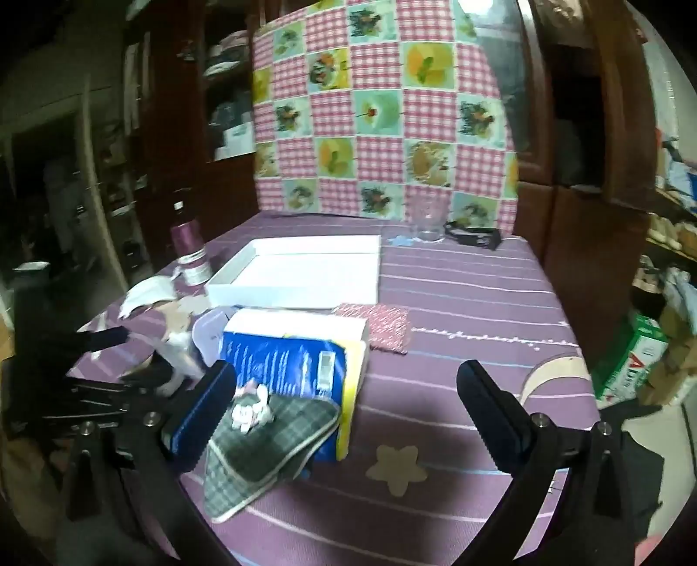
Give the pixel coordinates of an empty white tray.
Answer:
(301,274)

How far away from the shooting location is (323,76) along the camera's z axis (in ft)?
1.688

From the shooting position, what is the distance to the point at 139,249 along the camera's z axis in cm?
203.0

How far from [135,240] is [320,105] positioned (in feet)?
8.103

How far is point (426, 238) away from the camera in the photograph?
567mm

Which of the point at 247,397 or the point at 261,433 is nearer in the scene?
the point at 261,433

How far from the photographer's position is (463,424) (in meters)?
0.201

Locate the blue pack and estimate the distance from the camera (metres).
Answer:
(296,357), 0.205 metres

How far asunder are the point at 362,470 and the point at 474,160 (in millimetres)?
623

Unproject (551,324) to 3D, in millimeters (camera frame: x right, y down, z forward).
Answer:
(290, 53, 292)

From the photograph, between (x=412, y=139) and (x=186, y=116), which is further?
(x=186, y=116)

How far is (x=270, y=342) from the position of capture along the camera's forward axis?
0.217 metres

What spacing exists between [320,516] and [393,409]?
118 mm

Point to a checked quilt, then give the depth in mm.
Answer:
(384,109), 519 mm

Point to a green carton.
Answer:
(632, 362)

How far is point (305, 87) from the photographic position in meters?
0.552

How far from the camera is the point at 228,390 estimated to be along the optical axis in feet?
0.299

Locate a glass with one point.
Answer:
[429,222]

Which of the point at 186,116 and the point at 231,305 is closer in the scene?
the point at 231,305

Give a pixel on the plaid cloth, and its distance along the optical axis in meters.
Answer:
[270, 444], 0.144 meters

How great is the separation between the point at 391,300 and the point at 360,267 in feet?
0.386

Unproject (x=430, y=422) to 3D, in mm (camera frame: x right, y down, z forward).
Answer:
(76, 121, 209)

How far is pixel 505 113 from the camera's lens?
43.6cm
